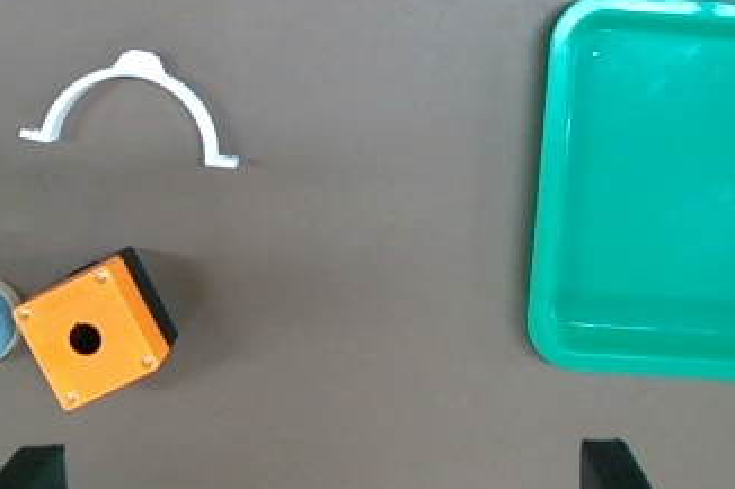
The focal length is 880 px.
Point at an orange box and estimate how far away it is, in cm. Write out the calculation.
Location: (98, 330)
Edges: (39, 362), (158, 299)
Size in the image = sqrt((158 - 39)^2 + (362 - 299)^2) = 135 px
Physical size: about 8.7 cm
Distance from the camera = focal length * physical size / size in the image = 880 * 8.7 / 135 = 56.7 cm
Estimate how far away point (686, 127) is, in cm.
62.3
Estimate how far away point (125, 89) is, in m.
0.621
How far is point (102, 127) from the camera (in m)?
0.624
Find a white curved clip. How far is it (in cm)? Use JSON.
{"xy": [138, 64], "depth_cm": 60.6}
